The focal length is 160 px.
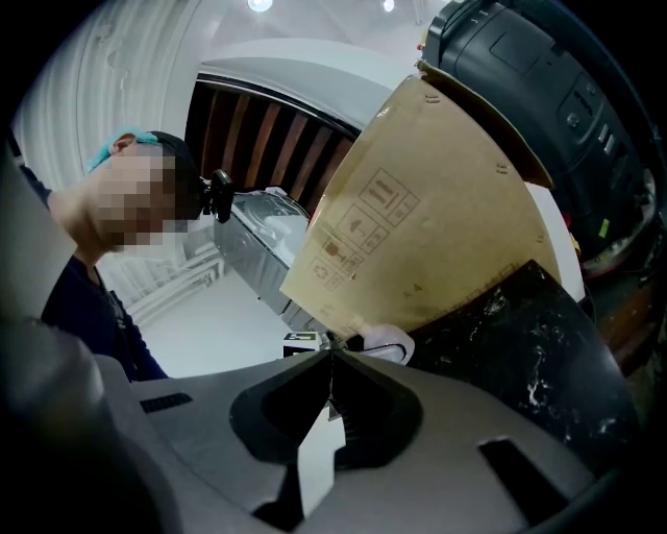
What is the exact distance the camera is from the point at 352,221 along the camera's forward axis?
0.227 metres

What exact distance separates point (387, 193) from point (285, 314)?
1030mm

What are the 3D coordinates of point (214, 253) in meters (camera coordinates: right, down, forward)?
(-1.742, -0.198, 1.965)

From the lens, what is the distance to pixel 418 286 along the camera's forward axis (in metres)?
0.239

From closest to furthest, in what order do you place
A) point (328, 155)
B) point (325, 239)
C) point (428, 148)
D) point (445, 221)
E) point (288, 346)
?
point (428, 148)
point (445, 221)
point (288, 346)
point (325, 239)
point (328, 155)

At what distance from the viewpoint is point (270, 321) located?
235.8 centimetres

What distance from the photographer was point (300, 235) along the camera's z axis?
0.931 metres

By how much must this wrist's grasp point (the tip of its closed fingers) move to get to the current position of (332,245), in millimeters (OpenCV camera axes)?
(6, -90, 155)

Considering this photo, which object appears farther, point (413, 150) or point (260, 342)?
point (260, 342)

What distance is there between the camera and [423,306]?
0.253 m

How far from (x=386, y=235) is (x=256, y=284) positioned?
3.428 ft

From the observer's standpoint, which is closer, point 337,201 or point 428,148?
point 428,148

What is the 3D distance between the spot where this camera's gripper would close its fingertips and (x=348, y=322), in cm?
26.8

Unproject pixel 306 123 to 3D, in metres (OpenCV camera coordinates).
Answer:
(-0.256, -1.369, 1.175)

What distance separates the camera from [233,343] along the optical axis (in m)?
1.895

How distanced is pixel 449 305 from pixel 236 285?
285.2 cm

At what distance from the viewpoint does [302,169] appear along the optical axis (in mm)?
1629

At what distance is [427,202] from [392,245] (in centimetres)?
7.7

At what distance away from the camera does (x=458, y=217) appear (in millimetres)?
171

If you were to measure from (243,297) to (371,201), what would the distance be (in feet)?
8.864

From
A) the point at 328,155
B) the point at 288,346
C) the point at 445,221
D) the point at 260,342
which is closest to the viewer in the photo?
the point at 445,221

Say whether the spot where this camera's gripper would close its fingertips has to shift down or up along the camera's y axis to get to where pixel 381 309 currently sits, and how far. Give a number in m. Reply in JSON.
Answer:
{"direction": "down", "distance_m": 0.029}

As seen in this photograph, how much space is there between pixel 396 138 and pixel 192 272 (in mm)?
2600

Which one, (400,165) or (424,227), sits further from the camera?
(424,227)

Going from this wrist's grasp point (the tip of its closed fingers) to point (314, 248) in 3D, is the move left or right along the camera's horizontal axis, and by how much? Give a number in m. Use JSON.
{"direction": "left", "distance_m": 0.029}

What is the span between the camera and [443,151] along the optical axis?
14.1cm

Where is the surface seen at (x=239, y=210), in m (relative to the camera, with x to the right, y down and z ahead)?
(-0.591, -0.359, 0.865)
